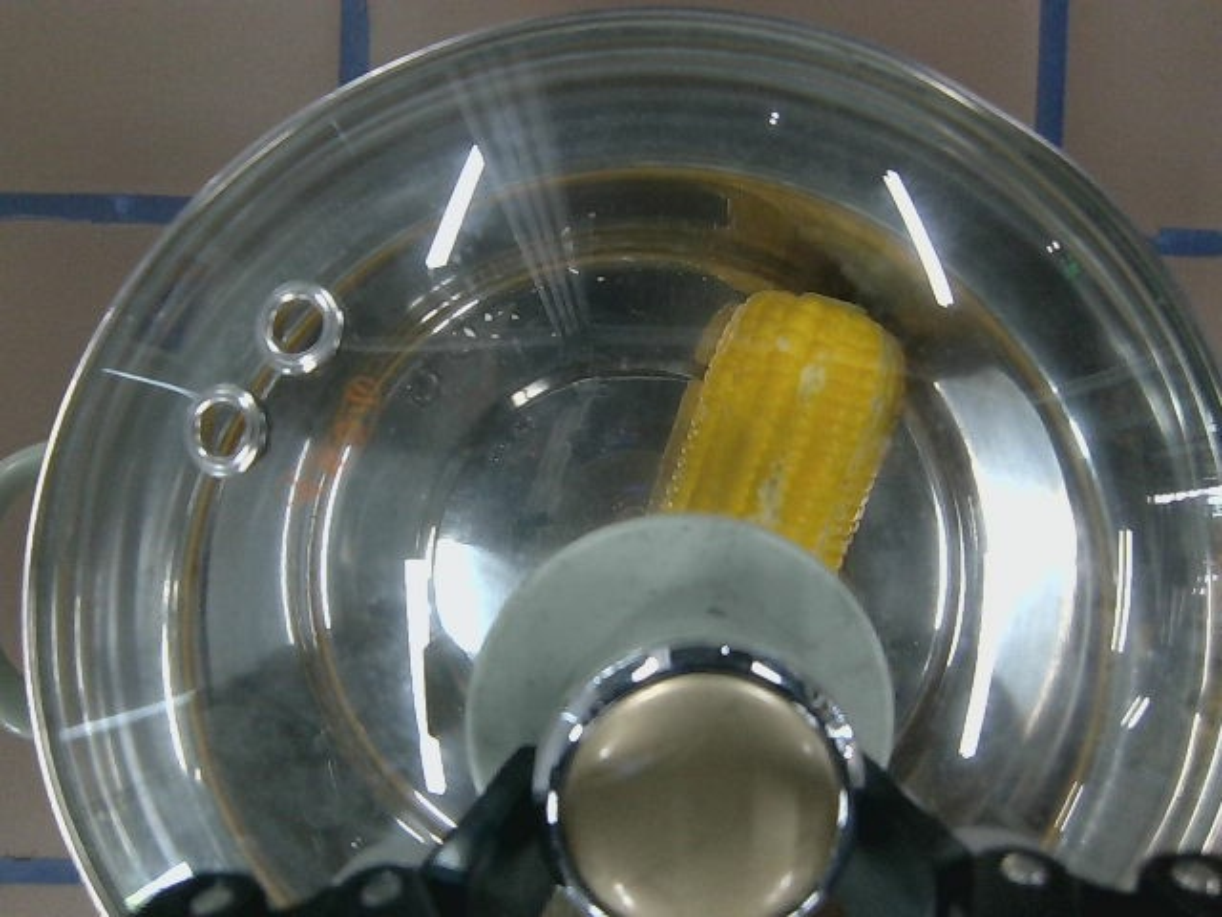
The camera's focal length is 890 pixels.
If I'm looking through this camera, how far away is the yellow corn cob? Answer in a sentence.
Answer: Seen from the camera, the yellow corn cob lies at a depth of 22.9 centimetres.
